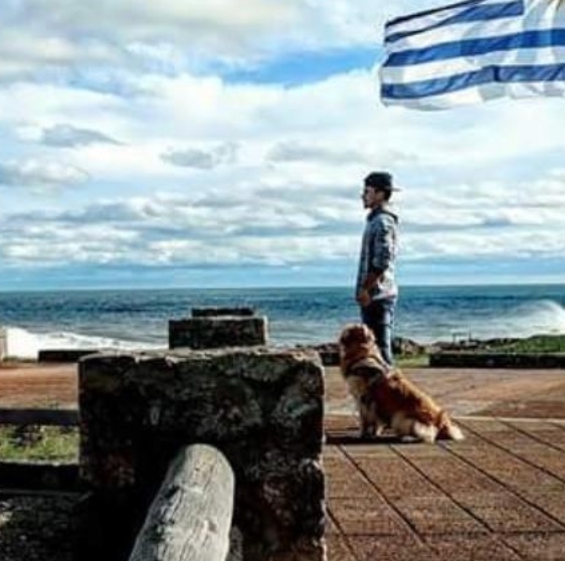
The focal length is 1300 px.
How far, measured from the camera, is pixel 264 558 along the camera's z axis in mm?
3177

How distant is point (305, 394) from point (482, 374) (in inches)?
463

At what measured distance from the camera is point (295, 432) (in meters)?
3.20

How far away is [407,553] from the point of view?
525cm

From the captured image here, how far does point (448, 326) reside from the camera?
70.7m

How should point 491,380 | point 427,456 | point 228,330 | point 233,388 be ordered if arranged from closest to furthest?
point 233,388, point 228,330, point 427,456, point 491,380

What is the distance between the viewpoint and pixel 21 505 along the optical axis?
21.4 feet

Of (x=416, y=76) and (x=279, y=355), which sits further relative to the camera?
(x=416, y=76)

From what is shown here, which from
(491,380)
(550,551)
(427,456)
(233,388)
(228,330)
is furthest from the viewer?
(491,380)

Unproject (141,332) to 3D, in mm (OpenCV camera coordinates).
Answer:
(-6380, 2341, 58988)

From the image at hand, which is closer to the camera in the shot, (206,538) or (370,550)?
(206,538)

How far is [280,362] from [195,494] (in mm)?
525

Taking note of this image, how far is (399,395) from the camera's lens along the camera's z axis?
27.8 ft

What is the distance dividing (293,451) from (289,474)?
0.06 metres

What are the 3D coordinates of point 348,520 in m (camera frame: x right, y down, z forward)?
(0.30, 1.09, 5.93)

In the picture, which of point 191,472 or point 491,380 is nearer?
point 191,472

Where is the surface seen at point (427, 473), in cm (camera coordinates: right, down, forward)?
(81, 107, 724)

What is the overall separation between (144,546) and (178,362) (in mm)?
687

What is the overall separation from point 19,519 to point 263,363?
339 cm

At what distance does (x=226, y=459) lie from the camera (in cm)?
317

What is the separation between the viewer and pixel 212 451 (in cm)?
312

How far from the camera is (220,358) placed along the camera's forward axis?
322 centimetres

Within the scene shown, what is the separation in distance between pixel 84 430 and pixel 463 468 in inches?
178
